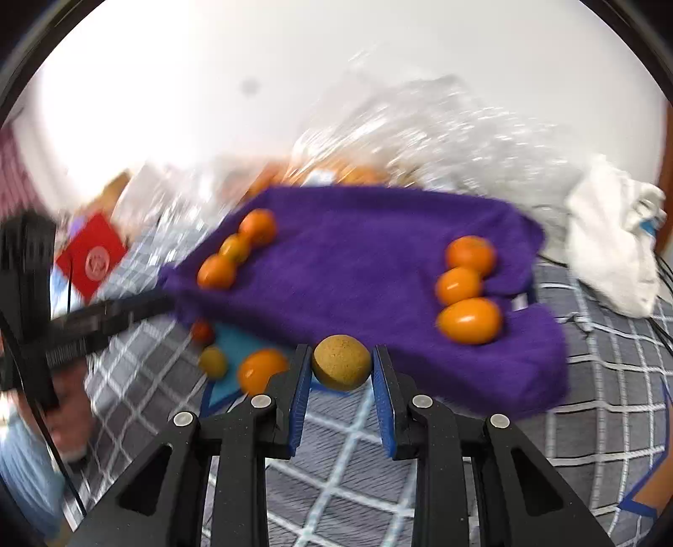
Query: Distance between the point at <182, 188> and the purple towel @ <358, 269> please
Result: ~38.2 centimeters.
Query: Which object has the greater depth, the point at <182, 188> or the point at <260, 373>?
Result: The point at <182, 188>.
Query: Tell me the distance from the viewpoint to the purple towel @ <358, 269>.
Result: ~24.3 centimeters.
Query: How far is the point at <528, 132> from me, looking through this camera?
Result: ~24.2 centimeters.
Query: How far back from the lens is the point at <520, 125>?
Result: ~24.1 centimeters.
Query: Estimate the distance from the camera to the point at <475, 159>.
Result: ~29.4 centimeters.
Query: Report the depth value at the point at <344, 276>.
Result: ~24.0 centimeters.
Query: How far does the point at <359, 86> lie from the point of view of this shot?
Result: ~31.6 centimeters.
